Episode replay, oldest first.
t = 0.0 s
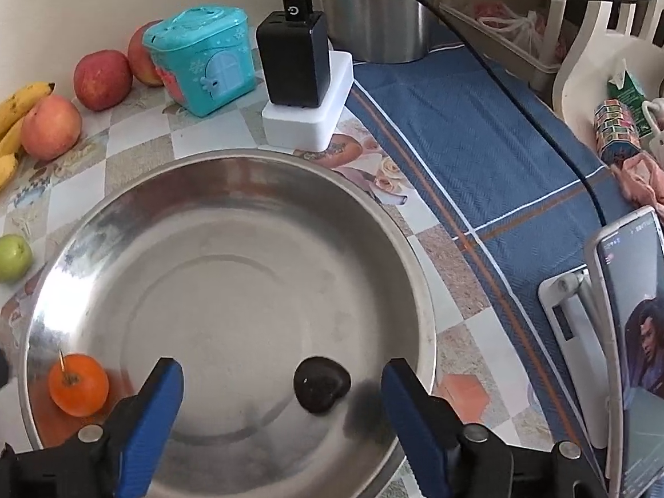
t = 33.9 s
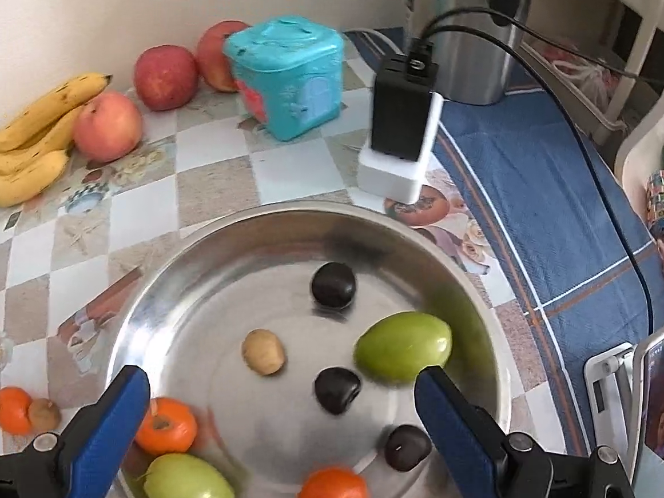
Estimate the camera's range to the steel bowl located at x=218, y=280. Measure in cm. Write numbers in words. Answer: Twenty-three centimetres
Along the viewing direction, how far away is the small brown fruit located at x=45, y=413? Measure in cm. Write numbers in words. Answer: Nineteen centimetres
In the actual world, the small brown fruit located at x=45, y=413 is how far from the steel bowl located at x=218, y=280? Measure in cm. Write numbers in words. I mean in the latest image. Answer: Sixteen centimetres
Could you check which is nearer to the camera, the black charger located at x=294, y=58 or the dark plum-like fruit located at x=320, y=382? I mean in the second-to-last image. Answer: The dark plum-like fruit
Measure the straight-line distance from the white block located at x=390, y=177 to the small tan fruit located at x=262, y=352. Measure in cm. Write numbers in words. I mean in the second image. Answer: Fifteen centimetres
